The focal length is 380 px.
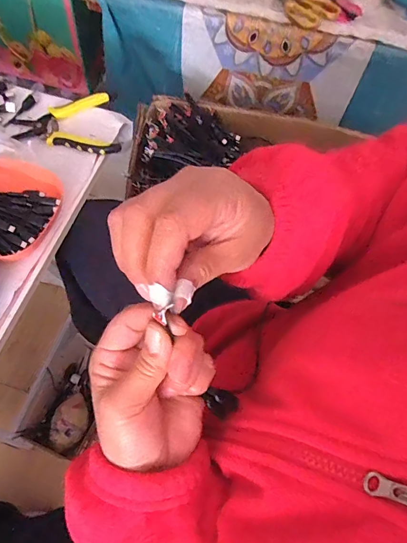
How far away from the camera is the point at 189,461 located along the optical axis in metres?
0.234

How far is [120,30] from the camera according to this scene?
0.760m

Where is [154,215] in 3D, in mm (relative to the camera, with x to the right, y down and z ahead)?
(-27, -28, 204)

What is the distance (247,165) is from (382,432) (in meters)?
0.210

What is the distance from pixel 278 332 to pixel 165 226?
0.191 meters

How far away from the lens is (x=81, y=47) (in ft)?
3.028

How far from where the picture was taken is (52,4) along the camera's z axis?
85.0 centimetres

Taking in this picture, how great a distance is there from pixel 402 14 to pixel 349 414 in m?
0.764

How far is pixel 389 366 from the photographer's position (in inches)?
8.11

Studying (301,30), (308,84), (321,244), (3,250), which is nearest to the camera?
(321,244)

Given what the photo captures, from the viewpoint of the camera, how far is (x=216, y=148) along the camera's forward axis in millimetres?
675

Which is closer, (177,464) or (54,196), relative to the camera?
(177,464)

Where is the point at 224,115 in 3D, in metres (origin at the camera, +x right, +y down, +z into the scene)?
(0.035, -0.277, 0.737)

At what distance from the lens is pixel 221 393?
0.891 feet

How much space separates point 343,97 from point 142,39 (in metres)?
0.387

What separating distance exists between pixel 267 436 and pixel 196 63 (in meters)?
0.738

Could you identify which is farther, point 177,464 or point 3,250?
point 3,250

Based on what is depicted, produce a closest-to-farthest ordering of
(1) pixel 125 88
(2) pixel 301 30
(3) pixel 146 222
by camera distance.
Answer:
(3) pixel 146 222 → (2) pixel 301 30 → (1) pixel 125 88

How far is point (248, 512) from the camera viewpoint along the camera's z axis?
203 millimetres

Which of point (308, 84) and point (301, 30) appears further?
point (308, 84)

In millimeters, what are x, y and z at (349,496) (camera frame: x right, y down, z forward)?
(71, 110, 183)

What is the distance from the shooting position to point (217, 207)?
0.213 meters

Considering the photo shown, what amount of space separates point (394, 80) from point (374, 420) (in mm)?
697
